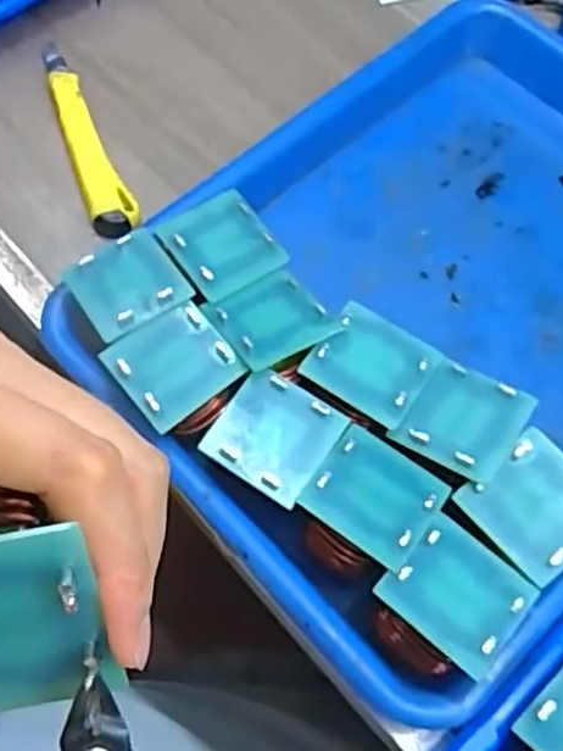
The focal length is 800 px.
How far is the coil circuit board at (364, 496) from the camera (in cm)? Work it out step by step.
Edge pixels: (324, 459), (426, 531)
Real size across the view ~ 5.1 cm
Size in the image = sqrt((426 - 324)**2 + (531 - 459)**2) = 125 px
Distance from the camera = focal length * real size / size in the image = 800 * 5.1 / 125 = 32.6 cm
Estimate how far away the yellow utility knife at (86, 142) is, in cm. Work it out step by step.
Edge pixels: (42, 50), (128, 233)
Real size across the view ~ 11.2 cm
Size in the image = sqrt((128 - 42)**2 + (233 - 50)**2) = 202 px
Distance from the camera = focal length * real size / size in the image = 800 * 11.2 / 202 = 44.4 cm
